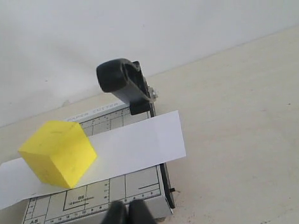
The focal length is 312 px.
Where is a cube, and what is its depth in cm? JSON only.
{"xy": [60, 152], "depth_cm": 36.4}
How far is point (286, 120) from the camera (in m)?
0.40
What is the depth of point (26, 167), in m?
0.47
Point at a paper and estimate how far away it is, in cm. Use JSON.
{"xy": [136, 146], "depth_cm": 40.7}
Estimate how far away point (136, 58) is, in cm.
60.6
